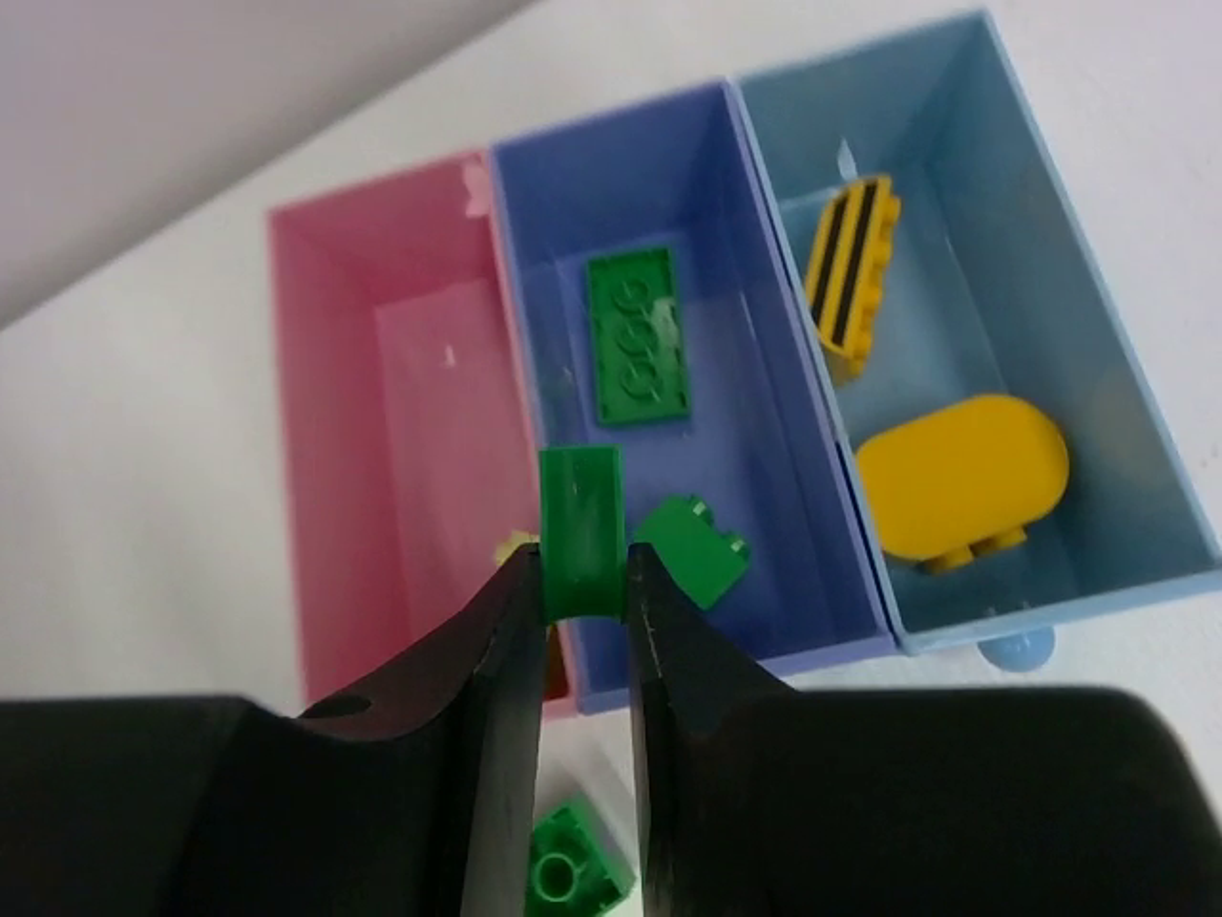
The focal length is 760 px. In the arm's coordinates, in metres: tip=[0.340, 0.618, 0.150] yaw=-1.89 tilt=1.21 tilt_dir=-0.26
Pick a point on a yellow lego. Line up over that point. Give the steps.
Yellow lego: pixel (850, 256)
Going straight down, the gripper lands at: (588, 561)
Offset right in the picture ≈ 0.071 m
Offset up in the picture ≈ 0.108 m
Picture right, in the arm's axes = (cos(yaw), sin(yaw)) = (cos(-1.89), sin(-1.89)) = (-0.314, -0.949)
Picture up, in the arm's axes = (-sin(yaw), cos(yaw)) = (0.949, -0.314)
Move = offset right × picture right + offset up × picture up = 0.071 × (-0.314, -0.949) + 0.108 × (0.949, -0.314) = (0.080, -0.101) m
Goal = tip + move = (0.340, 0.618) + (0.080, -0.101) = (0.420, 0.517) m
Distance to move = √(0.080² + (-0.101)²) = 0.129 m
Lined up before moving (within 0.02 m)? 0.129 ≥ 0.02, so no
